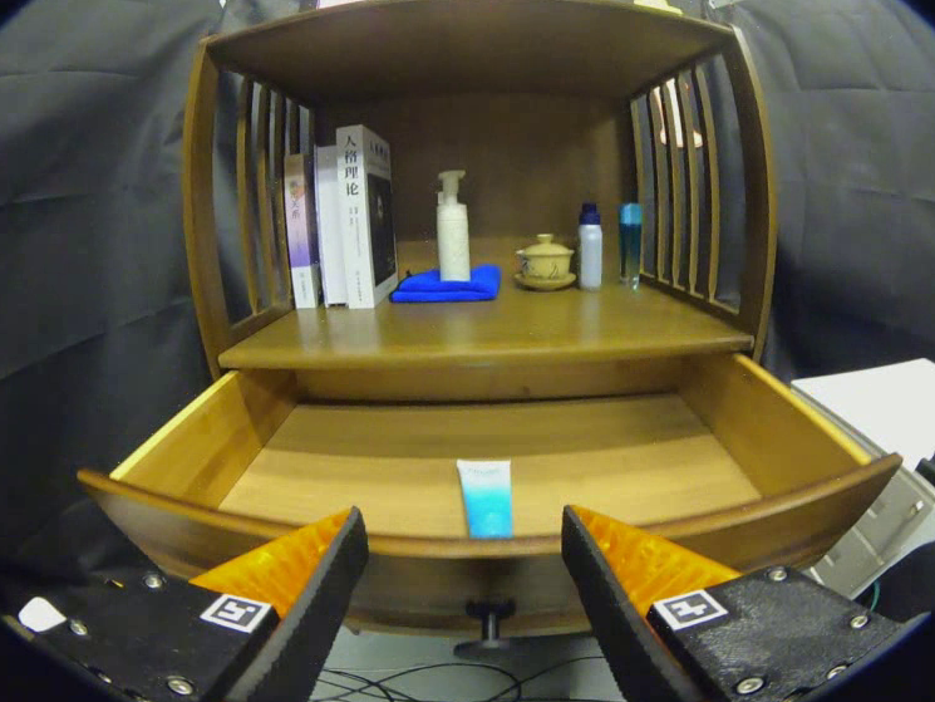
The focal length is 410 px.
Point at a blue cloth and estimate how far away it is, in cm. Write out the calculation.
Pixel: (424, 288)
Endpoints: (399, 285), (499, 282)
Span in pixels = sqrt((499 - 399)**2 + (285 - 282)**2) = 100 px
Physical span ~ 13.4 cm
Depth = focal length * physical span / span in pixels = 410 * 13.4 / 100 = 54.9 cm
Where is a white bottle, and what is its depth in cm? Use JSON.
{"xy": [452, 212], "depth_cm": 54.0}
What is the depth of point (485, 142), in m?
0.59
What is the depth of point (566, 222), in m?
0.64
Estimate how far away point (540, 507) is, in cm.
30.6
